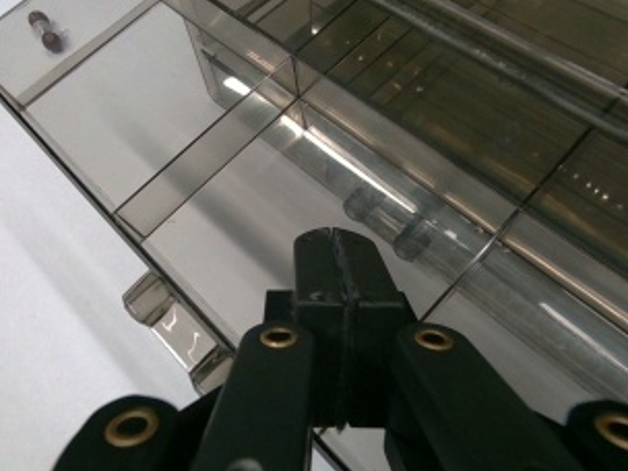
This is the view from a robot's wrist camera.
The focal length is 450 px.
From the camera's point of view, which is nearer: the spot at pixel (168, 122) or the spot at pixel (525, 381)?
Answer:
spot at pixel (525, 381)
What is the Euclidean distance between the spot at pixel (168, 122) and the spot at pixel (480, 269), in meters?
Answer:
0.164
Looking at this photo, what's the depth of the spot at pixel (5, 32), in meters?
Answer:
0.260
Estimate the distance from the camera to the spot at pixel (236, 298). Measure in meters.
Answer:
0.187
Is the camera closer to the spot at pixel (120, 52) than to the spot at pixel (480, 269)? Reply YES or NO.
Answer:
NO.
